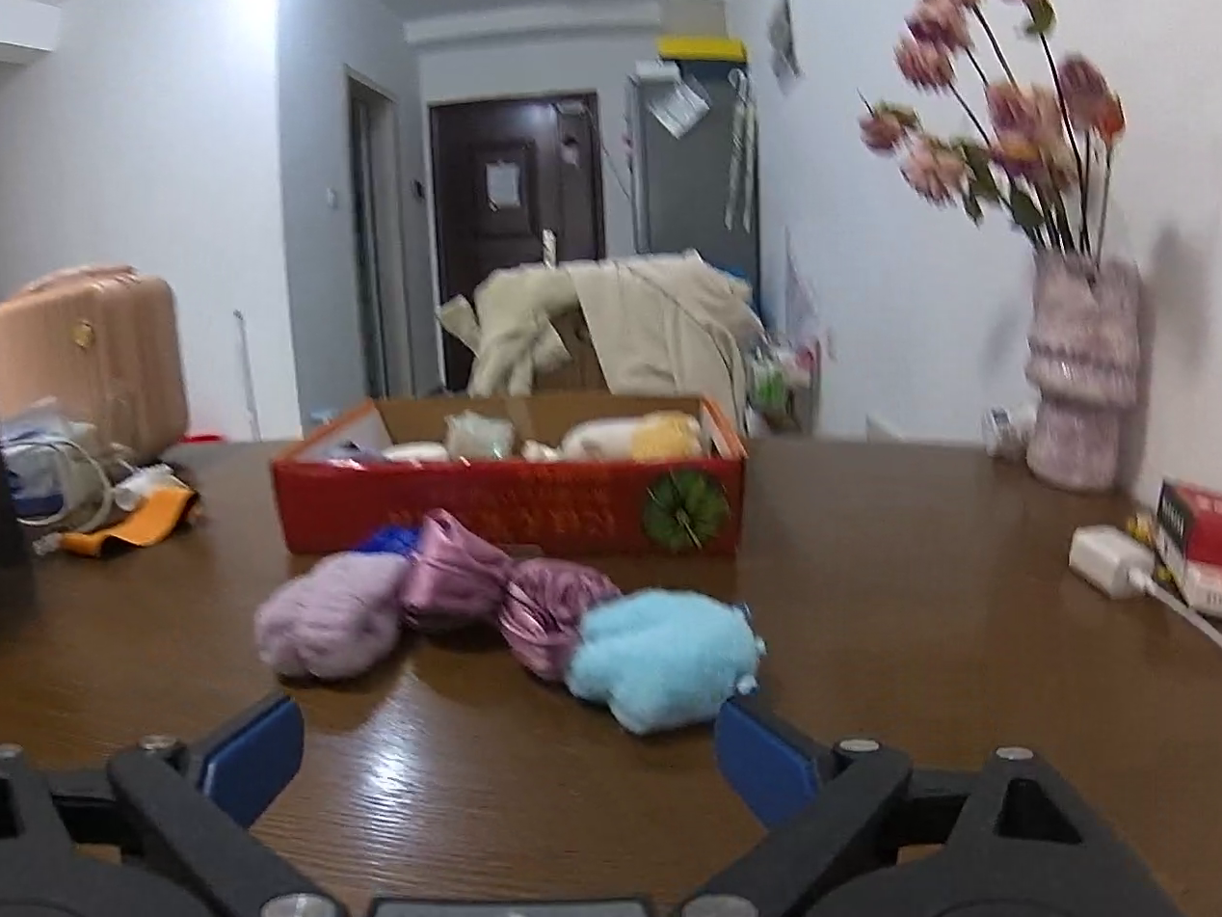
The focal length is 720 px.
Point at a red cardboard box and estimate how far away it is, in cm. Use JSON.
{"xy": [556, 506], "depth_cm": 47.1}
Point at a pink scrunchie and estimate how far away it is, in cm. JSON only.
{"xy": [460, 580], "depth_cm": 36.9}
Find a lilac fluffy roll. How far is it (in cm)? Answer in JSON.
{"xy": [331, 624], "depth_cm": 34.2}
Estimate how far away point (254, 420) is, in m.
3.044
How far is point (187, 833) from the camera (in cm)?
6.7
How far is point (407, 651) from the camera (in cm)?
38.1
